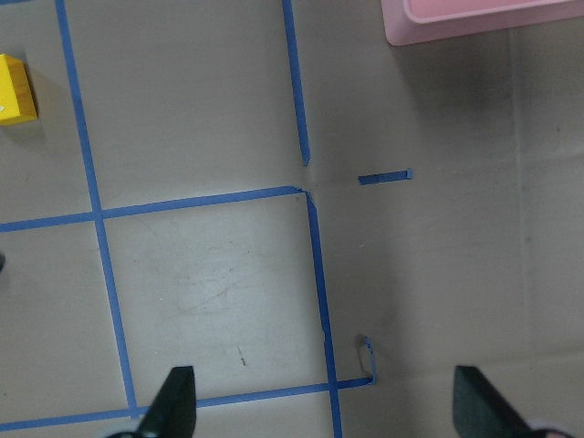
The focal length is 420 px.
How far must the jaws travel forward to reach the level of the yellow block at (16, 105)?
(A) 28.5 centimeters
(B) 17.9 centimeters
A
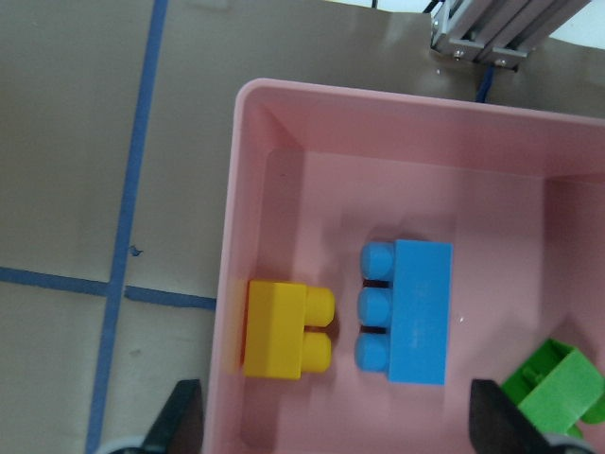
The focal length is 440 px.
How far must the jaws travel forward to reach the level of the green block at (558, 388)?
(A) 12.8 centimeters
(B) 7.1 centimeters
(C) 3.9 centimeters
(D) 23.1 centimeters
A
